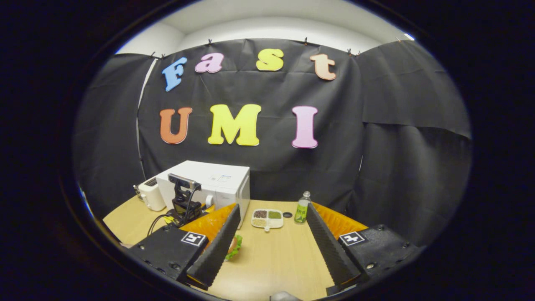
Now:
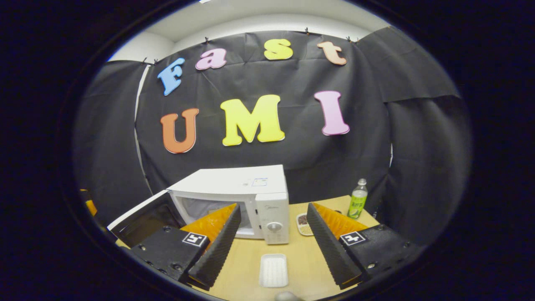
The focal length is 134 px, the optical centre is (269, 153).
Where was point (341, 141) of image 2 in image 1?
[310, 154]
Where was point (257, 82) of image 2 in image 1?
[244, 91]
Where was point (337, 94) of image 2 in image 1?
[315, 110]
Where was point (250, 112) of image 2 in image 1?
[234, 117]
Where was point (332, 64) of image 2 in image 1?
[320, 79]
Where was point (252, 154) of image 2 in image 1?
[230, 153]
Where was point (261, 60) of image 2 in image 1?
[252, 70]
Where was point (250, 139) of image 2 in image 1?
[230, 141]
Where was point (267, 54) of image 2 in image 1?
[259, 65]
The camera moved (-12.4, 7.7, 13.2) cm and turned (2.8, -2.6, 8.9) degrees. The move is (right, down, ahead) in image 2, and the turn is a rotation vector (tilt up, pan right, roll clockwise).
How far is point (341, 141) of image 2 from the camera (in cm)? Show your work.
Match in image 1: (310, 154)
Lens distortion: too large to triangulate
Estimated depth ≈ 68.6 cm
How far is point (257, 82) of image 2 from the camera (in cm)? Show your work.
Match in image 1: (244, 91)
Lens distortion: too large to triangulate
Estimated depth ≈ 69.1 cm
